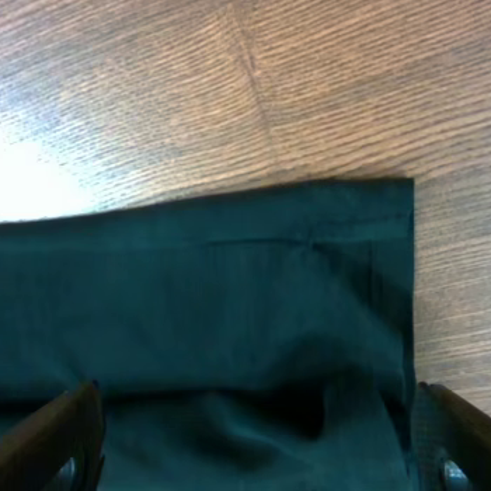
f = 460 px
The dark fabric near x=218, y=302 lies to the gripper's left.
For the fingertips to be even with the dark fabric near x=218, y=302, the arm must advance 122 mm.
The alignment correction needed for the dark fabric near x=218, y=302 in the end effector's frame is 26 mm to the left and 53 mm down.
